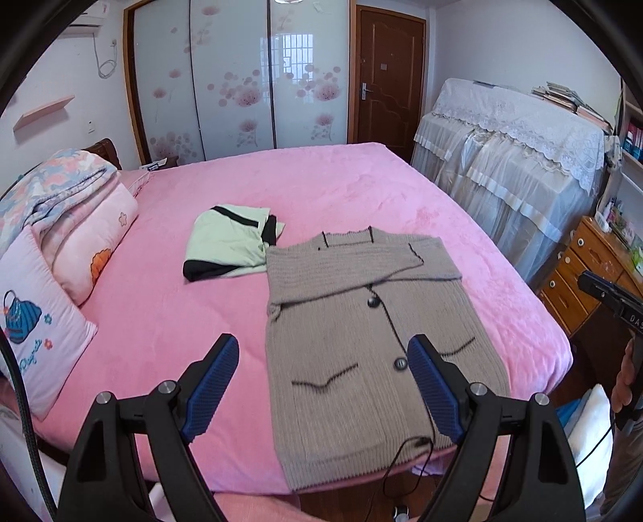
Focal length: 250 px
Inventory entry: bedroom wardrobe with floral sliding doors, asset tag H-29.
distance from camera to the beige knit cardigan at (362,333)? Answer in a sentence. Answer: Its depth is about 49.9 cm.
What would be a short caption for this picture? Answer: Folding clothes on a pink bed
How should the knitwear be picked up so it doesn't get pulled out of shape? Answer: Gently, supporting it with both grippers.
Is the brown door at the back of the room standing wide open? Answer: No, it's closed.
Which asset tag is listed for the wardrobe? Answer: The wardrobe's asset tag is H-29.
